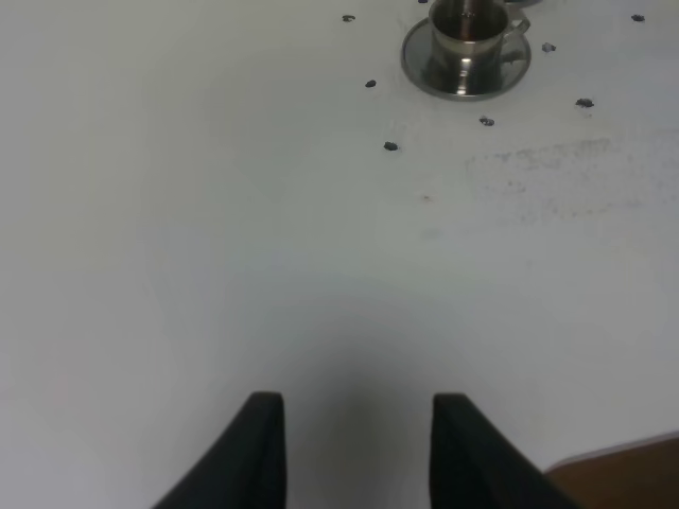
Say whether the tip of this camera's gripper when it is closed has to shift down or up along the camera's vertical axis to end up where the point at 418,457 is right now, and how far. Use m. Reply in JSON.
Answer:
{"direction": "down", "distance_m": 0.069}

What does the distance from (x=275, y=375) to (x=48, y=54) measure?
0.33 m

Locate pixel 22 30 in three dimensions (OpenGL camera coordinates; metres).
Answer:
(-0.258, 0.182, -0.519)

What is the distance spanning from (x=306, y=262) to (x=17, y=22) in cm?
33.8

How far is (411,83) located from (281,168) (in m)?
0.12

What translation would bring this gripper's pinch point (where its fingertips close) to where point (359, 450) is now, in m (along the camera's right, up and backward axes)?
(0.003, -0.066, -0.200)

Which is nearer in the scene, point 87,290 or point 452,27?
point 87,290

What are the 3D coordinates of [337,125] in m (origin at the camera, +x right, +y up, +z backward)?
(-0.005, 0.092, -0.448)

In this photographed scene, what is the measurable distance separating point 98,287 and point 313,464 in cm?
16.6

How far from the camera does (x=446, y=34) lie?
46.3 cm

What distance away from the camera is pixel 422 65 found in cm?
46.9

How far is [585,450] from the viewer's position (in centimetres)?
32.1

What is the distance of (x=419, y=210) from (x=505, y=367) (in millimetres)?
114

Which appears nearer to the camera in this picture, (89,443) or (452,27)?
(89,443)

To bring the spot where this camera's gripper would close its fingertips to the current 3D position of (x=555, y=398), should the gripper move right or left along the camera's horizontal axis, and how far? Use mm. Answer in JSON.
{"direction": "right", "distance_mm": 105}

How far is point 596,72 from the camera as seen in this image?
46.5cm

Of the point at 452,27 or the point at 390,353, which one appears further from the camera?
the point at 452,27

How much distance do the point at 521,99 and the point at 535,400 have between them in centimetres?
22.2

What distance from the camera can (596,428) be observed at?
325 mm

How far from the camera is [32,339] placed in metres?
0.36

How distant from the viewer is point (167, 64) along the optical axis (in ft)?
1.61

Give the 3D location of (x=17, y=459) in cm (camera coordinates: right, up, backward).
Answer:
(-16.5, -10.2, -32.7)

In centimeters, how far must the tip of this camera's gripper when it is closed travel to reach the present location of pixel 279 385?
22.7

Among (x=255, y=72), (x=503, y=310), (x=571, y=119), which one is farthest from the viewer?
(x=255, y=72)

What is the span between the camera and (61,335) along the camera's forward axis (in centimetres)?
36.5

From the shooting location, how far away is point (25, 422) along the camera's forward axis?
338 mm

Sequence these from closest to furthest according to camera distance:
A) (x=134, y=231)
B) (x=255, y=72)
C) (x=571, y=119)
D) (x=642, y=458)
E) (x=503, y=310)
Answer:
(x=642, y=458), (x=503, y=310), (x=134, y=231), (x=571, y=119), (x=255, y=72)
